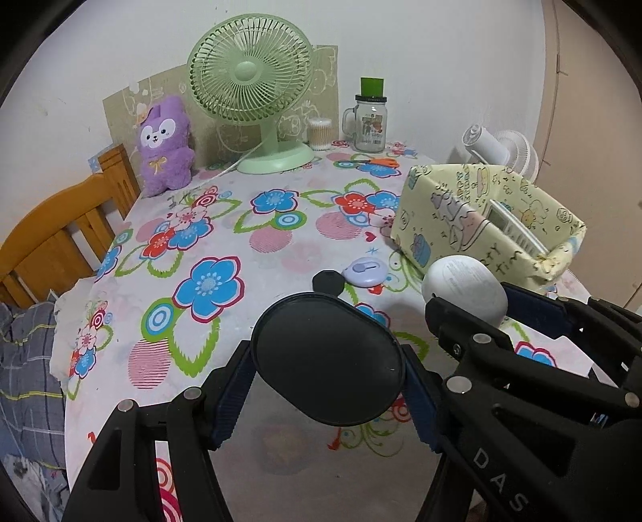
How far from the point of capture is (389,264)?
0.850ft

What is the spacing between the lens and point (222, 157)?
1.739 ft

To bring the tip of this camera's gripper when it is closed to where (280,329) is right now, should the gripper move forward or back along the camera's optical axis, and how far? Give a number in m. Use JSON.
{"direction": "back", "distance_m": 0.019}

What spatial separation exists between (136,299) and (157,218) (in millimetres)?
196

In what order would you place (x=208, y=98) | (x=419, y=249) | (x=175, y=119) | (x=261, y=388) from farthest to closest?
(x=175, y=119) > (x=208, y=98) > (x=419, y=249) > (x=261, y=388)

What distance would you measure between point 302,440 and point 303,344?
3.56 inches

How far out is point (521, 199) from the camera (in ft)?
0.79

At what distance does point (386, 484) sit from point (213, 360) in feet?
0.54

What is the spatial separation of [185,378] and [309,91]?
2.101 ft

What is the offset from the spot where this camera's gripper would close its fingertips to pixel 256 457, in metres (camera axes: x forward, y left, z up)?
(0.004, 0.047, -0.088)

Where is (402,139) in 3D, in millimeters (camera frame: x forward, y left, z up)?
(653, -244, 440)

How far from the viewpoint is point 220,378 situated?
3.19 inches

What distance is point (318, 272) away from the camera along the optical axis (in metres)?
0.25

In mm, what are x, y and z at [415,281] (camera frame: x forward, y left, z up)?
(241, -94, -1)

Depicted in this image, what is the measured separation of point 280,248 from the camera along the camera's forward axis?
28.0cm

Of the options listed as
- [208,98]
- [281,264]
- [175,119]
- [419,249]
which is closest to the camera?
[419,249]

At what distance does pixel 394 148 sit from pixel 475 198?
368mm

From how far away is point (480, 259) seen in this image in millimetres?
157

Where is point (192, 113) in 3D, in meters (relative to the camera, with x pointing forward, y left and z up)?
(0.420, 0.308, 0.390)

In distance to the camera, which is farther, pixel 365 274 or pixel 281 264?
pixel 281 264

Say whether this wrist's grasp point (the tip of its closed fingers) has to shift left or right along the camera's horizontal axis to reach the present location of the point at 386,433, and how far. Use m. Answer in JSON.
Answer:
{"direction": "right", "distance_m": 0.044}

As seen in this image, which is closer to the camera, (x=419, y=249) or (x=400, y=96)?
(x=419, y=249)

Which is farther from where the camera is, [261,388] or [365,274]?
[365,274]

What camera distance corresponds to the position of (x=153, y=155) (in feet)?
1.23

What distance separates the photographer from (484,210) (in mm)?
280

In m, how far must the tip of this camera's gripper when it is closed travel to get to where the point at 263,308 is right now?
0.11
